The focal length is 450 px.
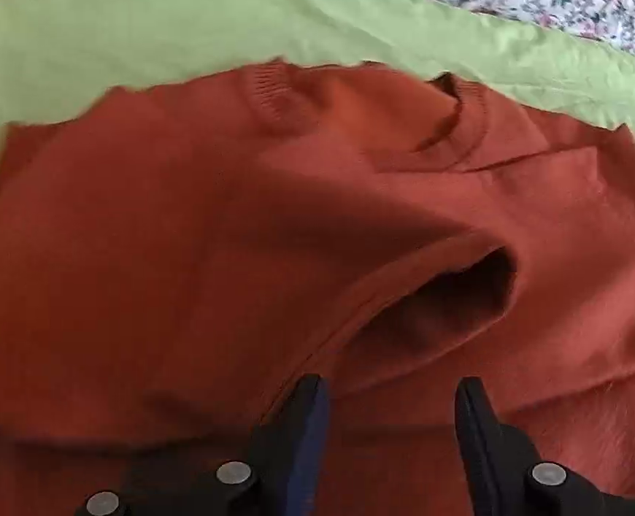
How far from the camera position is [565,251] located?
232mm

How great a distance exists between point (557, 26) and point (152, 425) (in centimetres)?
53.9

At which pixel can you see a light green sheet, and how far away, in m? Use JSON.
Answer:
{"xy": [58, 23], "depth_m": 0.304}

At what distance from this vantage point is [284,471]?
0.079 m

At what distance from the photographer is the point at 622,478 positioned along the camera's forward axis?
13.8cm

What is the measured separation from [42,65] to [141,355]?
0.272 m

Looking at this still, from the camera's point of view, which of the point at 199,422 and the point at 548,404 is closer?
the point at 199,422

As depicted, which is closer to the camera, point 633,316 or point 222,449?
point 222,449

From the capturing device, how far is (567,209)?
25.9 centimetres

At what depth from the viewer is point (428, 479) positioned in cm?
14.0

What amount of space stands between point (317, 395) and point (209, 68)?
0.265 metres

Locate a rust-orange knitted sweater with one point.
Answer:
(269,235)

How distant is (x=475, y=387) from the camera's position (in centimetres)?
9.8

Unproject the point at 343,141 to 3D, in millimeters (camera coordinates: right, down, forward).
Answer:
(13, -64, 242)

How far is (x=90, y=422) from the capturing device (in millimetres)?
131

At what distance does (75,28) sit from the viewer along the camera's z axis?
30.3 centimetres

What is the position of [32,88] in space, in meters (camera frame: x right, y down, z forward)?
(-0.213, -0.121, 0.264)

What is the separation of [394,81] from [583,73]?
0.268 meters

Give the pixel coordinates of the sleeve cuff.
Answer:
(459,286)
